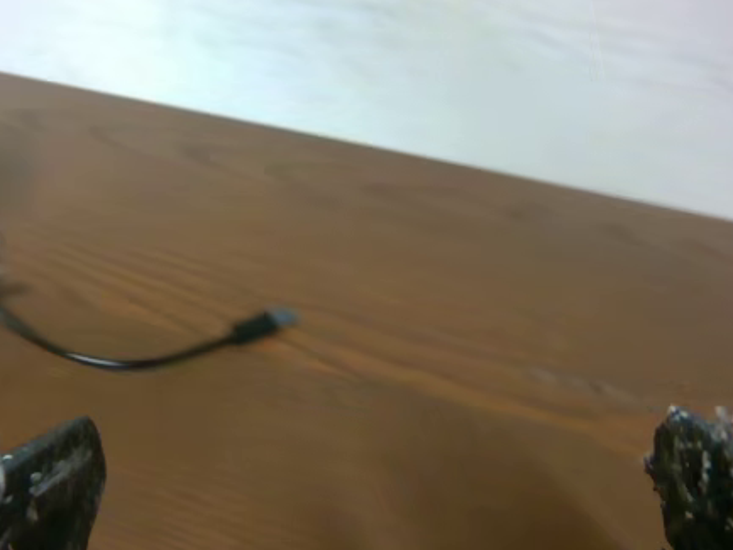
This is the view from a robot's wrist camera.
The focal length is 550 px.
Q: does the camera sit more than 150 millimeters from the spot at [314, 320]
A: Yes
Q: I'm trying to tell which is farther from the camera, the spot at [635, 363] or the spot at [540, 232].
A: Of the spot at [635, 363] and the spot at [540, 232], the more distant from the viewpoint is the spot at [540, 232].
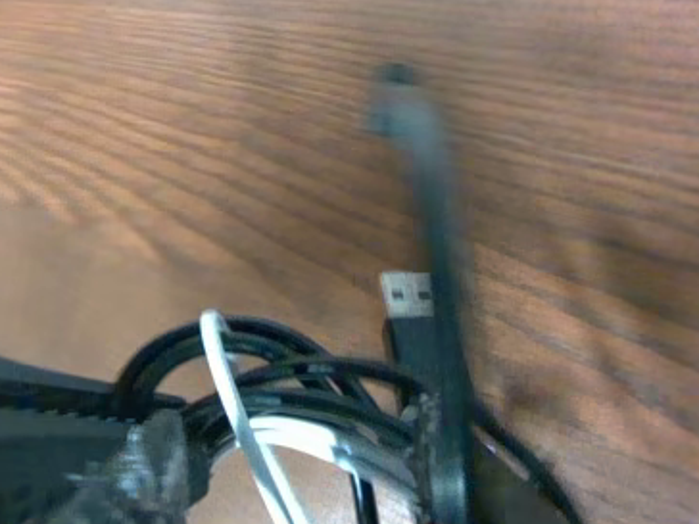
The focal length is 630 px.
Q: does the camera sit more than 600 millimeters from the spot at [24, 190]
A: No
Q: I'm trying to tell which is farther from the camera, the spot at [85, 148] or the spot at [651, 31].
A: Of the spot at [85, 148] and the spot at [651, 31], the more distant from the viewpoint is the spot at [85, 148].
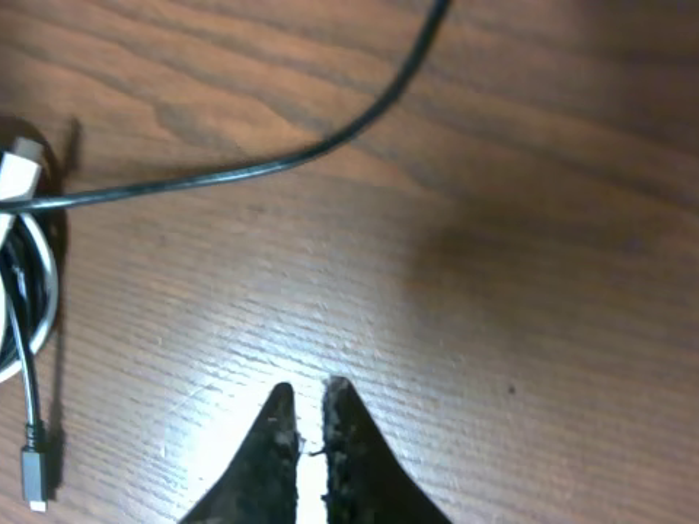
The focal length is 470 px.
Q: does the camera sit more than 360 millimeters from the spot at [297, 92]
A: No
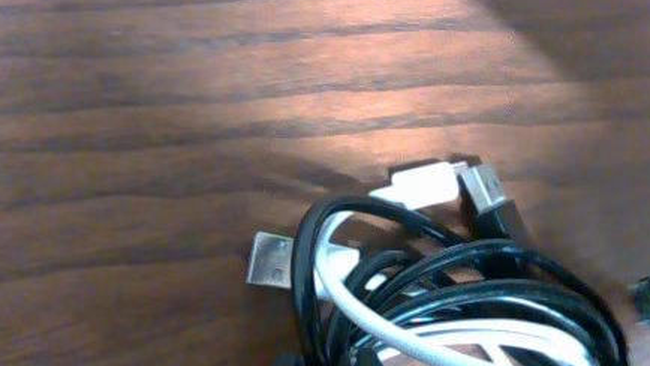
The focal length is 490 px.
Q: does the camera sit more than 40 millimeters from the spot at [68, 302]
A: Yes
